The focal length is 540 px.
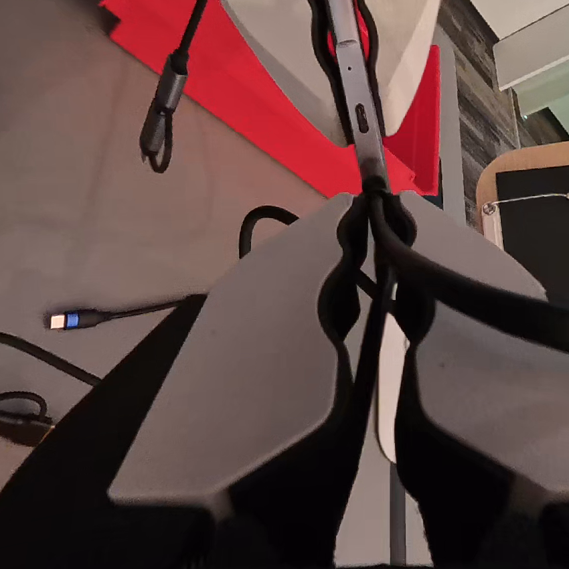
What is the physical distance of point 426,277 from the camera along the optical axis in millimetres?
92

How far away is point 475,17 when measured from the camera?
3293 mm

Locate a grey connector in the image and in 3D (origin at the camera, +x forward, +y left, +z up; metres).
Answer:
(166,93), at (0.262, 0.054, 0.091)

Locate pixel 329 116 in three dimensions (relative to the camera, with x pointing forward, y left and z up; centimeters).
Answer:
(16.2, -1.4, 5.2)

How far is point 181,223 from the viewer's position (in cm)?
41.1

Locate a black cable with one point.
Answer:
(562, 326)

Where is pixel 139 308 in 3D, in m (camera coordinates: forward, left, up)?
(0.376, 0.090, -0.013)

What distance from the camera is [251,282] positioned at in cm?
10.2

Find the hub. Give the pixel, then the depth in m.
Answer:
(345, 37), 0.148 m

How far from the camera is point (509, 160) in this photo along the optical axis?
0.50m

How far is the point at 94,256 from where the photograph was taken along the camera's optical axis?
0.36 meters

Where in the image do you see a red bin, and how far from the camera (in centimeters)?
(228, 65), 39.3 centimeters

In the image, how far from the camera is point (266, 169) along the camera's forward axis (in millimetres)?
483

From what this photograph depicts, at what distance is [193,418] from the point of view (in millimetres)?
79
